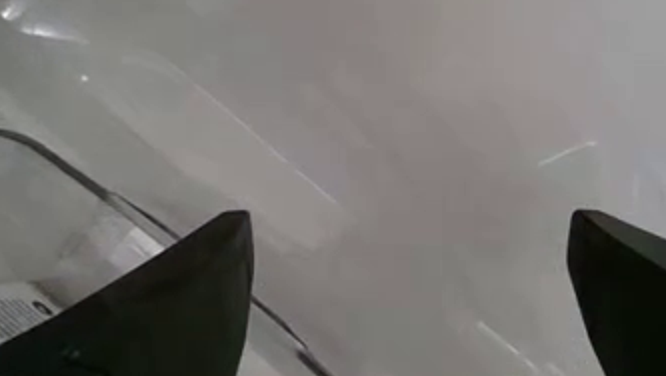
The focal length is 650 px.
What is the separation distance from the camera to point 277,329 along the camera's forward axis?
0.297 m

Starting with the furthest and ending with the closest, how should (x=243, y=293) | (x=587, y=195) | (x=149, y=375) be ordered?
(x=587, y=195), (x=243, y=293), (x=149, y=375)

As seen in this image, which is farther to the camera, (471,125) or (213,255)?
(471,125)

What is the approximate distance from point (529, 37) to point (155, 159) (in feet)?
0.600

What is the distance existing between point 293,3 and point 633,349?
0.244 metres

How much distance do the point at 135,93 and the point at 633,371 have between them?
260 mm

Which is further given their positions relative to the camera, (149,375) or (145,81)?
(145,81)

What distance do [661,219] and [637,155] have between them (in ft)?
0.100

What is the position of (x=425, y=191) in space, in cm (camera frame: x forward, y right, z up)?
(29.7, 4.2, -0.1)

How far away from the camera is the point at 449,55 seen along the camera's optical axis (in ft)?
0.977

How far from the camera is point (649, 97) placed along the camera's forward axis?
293 mm

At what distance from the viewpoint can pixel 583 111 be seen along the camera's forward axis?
0.966 feet

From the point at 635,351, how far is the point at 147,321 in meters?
0.062

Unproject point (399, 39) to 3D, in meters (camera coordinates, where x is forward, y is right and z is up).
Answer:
(0.297, 0.031, 0.070)

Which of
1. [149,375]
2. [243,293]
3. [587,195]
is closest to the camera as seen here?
[149,375]

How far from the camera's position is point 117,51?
0.302 m

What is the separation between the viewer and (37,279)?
0.981 ft

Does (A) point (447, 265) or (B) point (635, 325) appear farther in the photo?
(A) point (447, 265)

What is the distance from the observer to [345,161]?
0.982 ft

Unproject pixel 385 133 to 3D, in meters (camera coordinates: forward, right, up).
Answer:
(0.299, 0.024, 0.026)

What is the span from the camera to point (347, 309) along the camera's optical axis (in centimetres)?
29.6

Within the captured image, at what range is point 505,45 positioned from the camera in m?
0.297

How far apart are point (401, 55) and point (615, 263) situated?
220 mm
